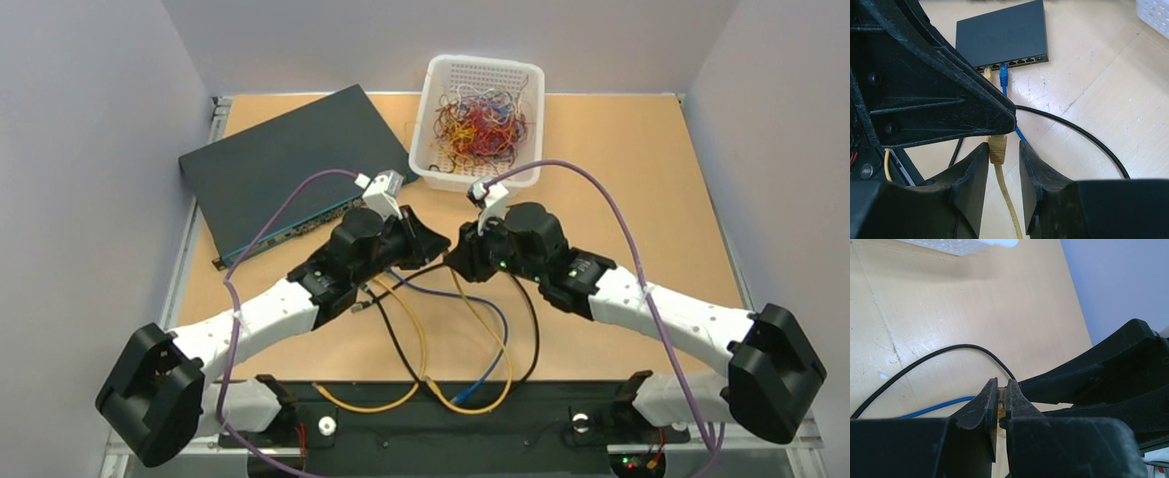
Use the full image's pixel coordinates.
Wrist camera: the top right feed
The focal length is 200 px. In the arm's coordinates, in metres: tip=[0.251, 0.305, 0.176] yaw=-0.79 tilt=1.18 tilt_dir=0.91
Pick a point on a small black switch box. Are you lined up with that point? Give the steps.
Small black switch box: pixel (1002, 35)
Spot straight below the gripper: (1003, 146)
Gap right in the picture ≈ -0.042 m
Gap up in the picture ≈ 0.201 m
Picture right, in the arm's axes = (cos(yaw), sin(yaw)) = (cos(-0.79), sin(-0.79)) = (0.704, -0.710)
Picture up, in the arm's axes = (-sin(yaw), cos(yaw)) = (0.710, 0.704)
Move = gap right × picture right + gap up × picture up = -0.042 × (0.704, -0.710) + 0.201 × (0.710, 0.704) = (0.113, 0.171) m
Target = tip + move = (0.251, 0.305) + (0.113, 0.171) = (0.364, 0.476) m
Distance to move = √(0.113² + 0.171²) = 0.205 m
Lined up (within 0.02 m)? 0.205 ≥ 0.02, so no
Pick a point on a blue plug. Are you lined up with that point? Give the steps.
Blue plug: pixel (1003, 75)
Spot straight below the gripper: (1003, 146)
Gap right in the picture ≈ -0.043 m
Gap up in the picture ≈ 0.133 m
Picture right, in the arm's axes = (cos(yaw), sin(yaw)) = (cos(-0.79), sin(-0.79)) = (0.704, -0.710)
Picture up, in the arm's axes = (-sin(yaw), cos(yaw)) = (0.710, 0.704)
Move = gap right × picture right + gap up × picture up = -0.043 × (0.704, -0.710) + 0.133 × (0.710, 0.704) = (0.064, 0.124) m
Target = tip + move = (0.251, 0.305) + (0.064, 0.124) = (0.315, 0.429) m
Distance to move = √(0.064² + 0.124²) = 0.140 m
Lined up (within 0.02 m)? 0.140 ≥ 0.02, so no
